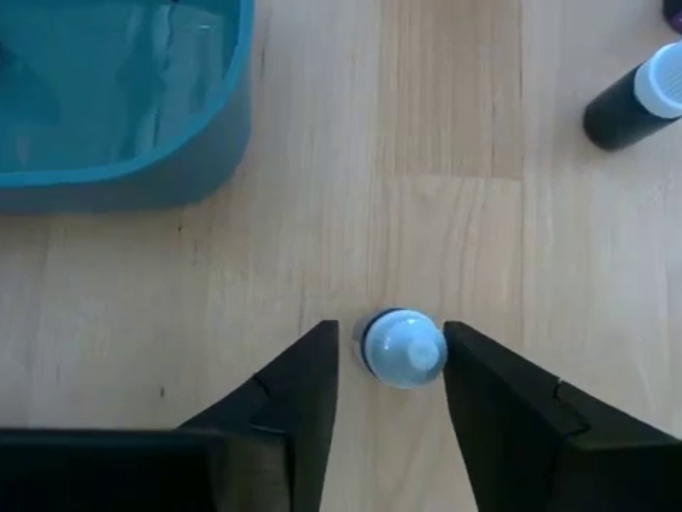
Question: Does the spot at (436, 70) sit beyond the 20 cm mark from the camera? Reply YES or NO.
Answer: NO

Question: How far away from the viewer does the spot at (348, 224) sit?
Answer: ~13.8 cm

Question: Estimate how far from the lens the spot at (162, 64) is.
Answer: ~14.0 cm

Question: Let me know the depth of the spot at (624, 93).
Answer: ~12.8 cm

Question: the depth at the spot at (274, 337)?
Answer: ~13.3 cm

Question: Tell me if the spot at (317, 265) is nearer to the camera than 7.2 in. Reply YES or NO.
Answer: YES

